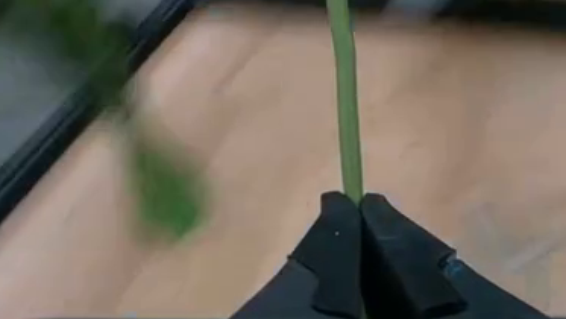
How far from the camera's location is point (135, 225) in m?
0.430

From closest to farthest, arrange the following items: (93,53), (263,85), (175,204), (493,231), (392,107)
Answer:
(93,53)
(493,231)
(175,204)
(392,107)
(263,85)

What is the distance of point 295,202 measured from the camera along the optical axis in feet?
1.360

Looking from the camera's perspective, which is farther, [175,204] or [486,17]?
[486,17]

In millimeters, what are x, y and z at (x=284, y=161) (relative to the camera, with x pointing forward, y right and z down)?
(448, 2, 2)

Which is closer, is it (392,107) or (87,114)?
(392,107)

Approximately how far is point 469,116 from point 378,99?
0.088 metres

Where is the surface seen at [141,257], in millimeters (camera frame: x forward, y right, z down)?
(406, -113, 79)

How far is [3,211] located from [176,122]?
17.6cm

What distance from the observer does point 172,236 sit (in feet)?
1.361

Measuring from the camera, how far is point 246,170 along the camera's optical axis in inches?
17.67

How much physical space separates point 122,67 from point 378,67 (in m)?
0.283

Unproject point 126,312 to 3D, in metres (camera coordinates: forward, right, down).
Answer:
(0.375, -0.116, 0.113)

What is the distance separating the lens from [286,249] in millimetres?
385

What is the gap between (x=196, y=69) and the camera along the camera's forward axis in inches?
22.43

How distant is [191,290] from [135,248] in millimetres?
69

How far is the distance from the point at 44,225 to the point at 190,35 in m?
0.291

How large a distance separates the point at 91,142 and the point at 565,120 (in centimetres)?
45.5

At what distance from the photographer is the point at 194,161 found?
468 mm

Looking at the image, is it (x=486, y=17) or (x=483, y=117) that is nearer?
(x=483, y=117)

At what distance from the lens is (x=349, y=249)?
77 mm

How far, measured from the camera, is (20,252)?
0.432 m

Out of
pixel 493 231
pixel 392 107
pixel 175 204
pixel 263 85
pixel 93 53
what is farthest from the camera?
pixel 263 85
